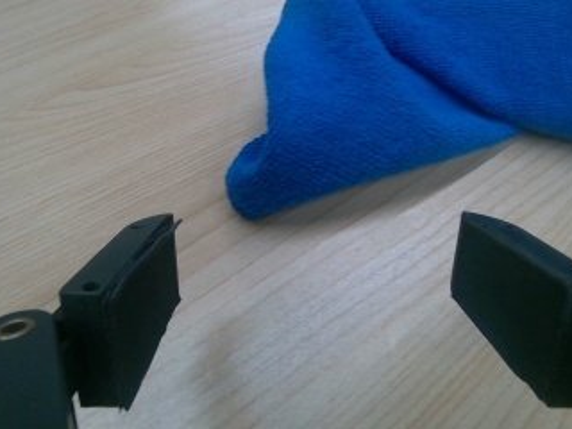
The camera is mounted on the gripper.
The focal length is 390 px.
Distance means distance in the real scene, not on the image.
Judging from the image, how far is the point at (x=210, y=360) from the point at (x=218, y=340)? 0.7cm
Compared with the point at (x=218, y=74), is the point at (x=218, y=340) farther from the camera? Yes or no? no
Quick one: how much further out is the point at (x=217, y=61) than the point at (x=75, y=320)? 13.7cm
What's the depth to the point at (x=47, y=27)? 22.2cm
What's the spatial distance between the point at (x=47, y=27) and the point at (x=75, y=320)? 22.8cm
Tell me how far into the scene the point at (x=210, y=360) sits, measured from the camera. 12.4cm
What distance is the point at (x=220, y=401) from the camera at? 11.8cm
